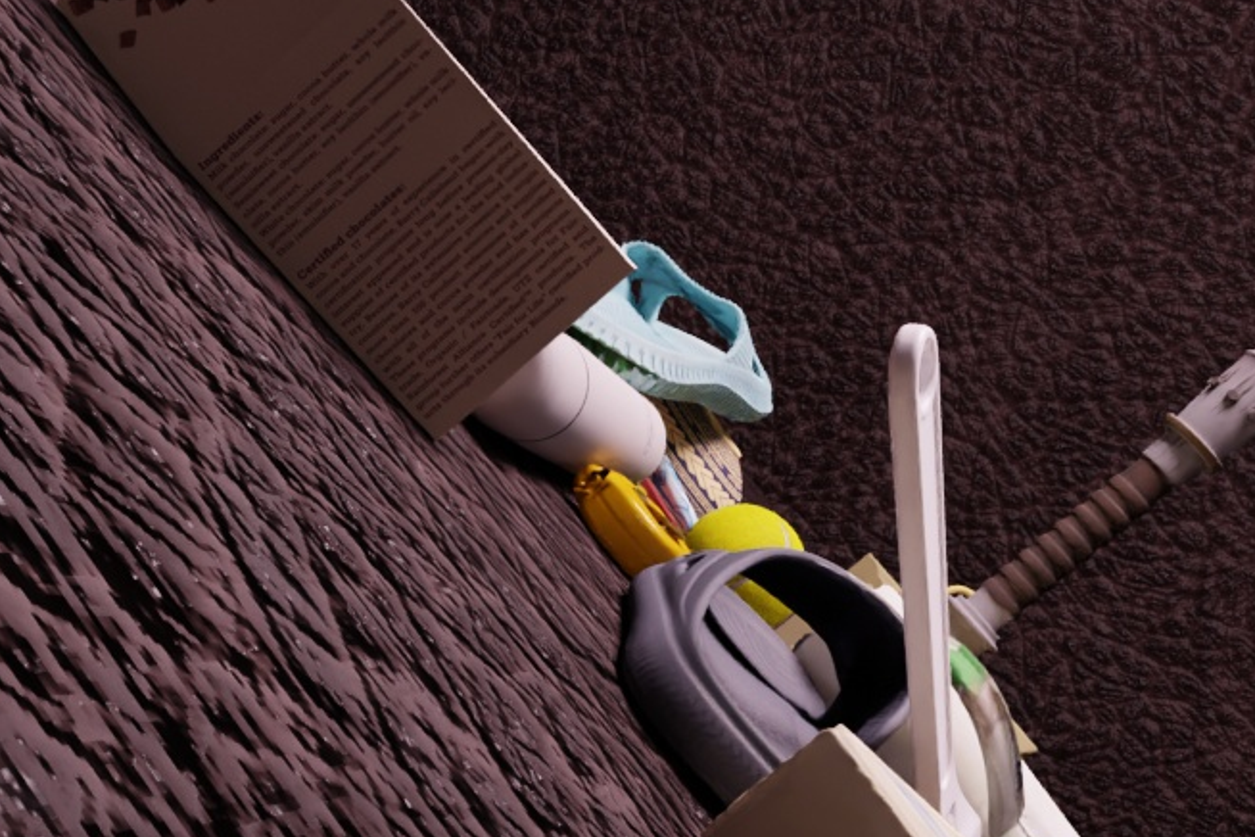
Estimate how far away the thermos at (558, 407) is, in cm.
81.7
